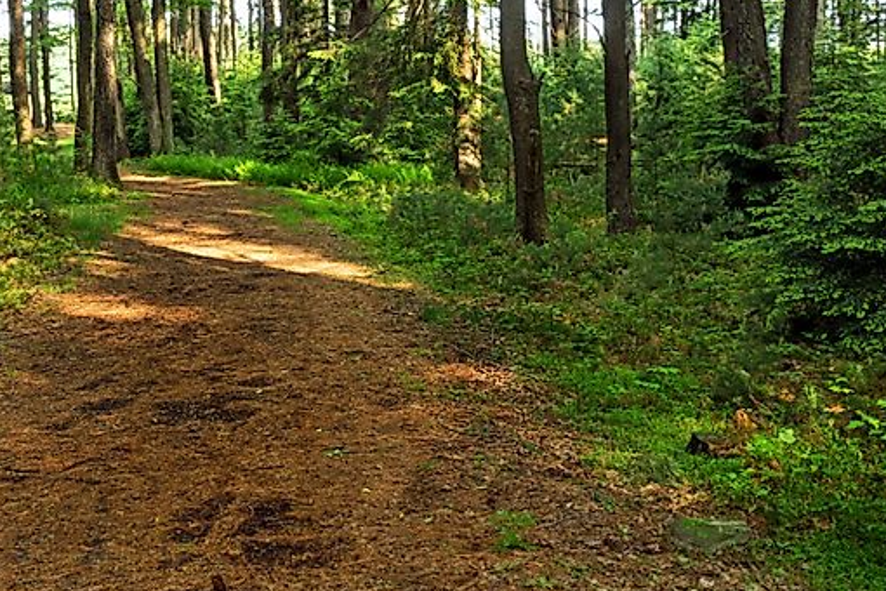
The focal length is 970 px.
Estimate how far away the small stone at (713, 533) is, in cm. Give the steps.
Opposite edges: (667, 531), (749, 537)
Actual size ≈ 39.6 cm
Size in pixels = √((749 - 667)² + (537 - 531)²) = 82 px
Distance from the camera = focal length · actual size / size in pixels = 970 · 39.6 / 82 = 468.4 cm
